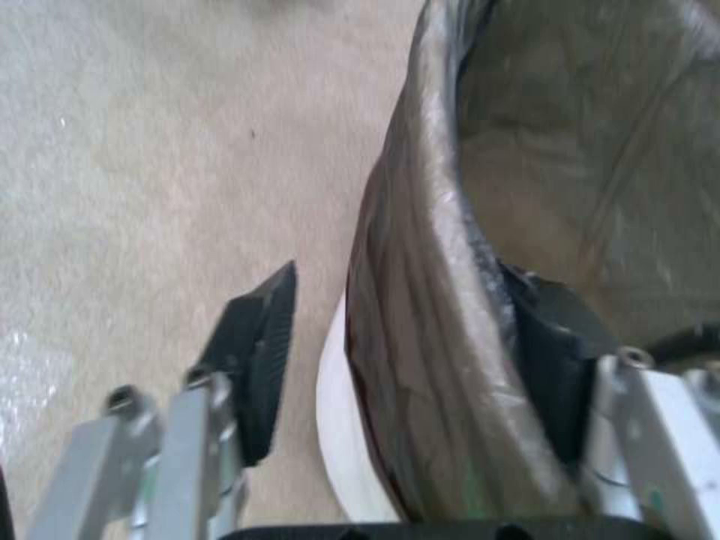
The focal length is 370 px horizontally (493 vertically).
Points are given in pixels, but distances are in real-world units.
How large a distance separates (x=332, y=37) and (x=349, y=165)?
0.495 feet

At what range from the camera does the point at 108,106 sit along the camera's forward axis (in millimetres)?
340

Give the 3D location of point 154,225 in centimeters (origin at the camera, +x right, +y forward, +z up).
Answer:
(-17.6, 31.6, 3.3)

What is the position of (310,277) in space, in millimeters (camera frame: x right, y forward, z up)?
(-47, 356, -2)

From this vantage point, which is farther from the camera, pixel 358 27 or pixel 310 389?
pixel 358 27

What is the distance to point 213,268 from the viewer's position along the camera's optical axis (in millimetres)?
320

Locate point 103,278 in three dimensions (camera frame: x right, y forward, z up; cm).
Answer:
(-20.2, 28.7, -0.1)

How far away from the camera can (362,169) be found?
0.43 m

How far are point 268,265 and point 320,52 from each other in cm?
23.6

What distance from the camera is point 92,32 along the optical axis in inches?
14.25

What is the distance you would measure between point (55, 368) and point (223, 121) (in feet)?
0.72

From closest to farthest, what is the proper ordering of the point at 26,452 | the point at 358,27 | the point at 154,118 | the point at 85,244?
the point at 26,452 < the point at 85,244 < the point at 154,118 < the point at 358,27

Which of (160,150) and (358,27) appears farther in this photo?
(358,27)

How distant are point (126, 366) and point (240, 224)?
0.421 ft

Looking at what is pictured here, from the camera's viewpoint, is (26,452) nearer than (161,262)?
Yes

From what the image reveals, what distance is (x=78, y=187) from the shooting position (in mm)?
306

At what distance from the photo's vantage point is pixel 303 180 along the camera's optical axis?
0.39 meters

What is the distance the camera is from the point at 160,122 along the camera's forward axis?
1.152 feet

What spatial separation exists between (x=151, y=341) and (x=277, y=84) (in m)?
0.25

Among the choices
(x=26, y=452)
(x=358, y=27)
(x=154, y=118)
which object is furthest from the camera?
(x=358, y=27)

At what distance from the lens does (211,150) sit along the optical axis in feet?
1.18

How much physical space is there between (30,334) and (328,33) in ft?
1.29

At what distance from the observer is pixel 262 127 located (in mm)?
390
